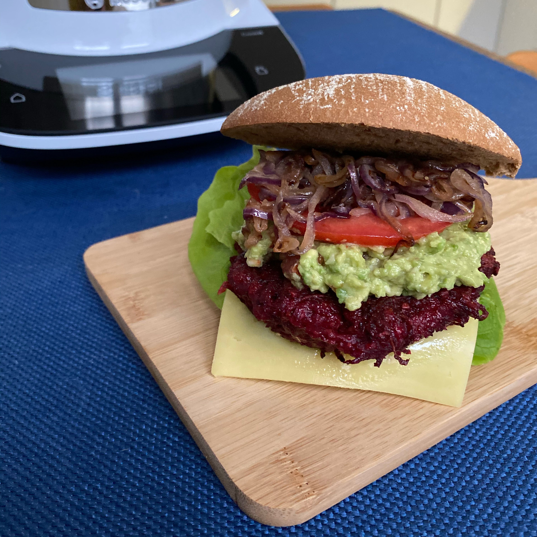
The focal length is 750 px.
Any idea how wide the burger seen at (358, 216) is?
[A] 210 mm [B] 108 mm
=> B
Ignoring perspective, which is bigger, the red tomato slice seen at (364, 228) or the red beet burger patty seen at (357, 324)?
[A] the red beet burger patty [B] the red tomato slice
=> A
what is distance of the fried red onion seen at (360, 192) to the camera
[A] 281 mm [B] 146 mm
=> A
Can you estimate how long the yellow cheese slice seen at (308, 365) is?
[A] 207 mm [B] 44 mm [C] 20 mm [D] 95 mm
=> D
length the whole wheat bun seen at (375, 120) please
[A] 229 mm [B] 98 mm [C] 150 mm [D] 349 mm
=> B
